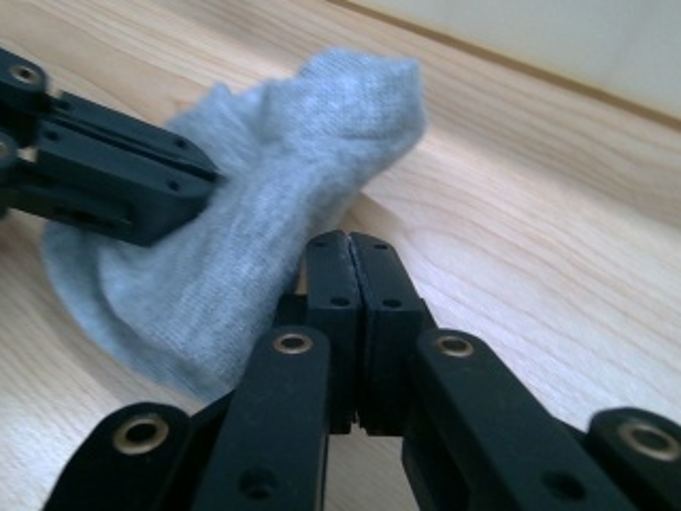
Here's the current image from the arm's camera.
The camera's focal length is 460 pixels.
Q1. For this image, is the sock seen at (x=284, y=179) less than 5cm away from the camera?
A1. no

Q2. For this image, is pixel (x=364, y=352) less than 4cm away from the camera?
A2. no

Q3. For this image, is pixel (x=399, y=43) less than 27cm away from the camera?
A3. yes

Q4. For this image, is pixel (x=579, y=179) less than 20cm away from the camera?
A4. yes

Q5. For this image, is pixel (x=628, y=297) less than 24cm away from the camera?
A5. yes

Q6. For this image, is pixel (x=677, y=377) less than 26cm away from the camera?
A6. yes

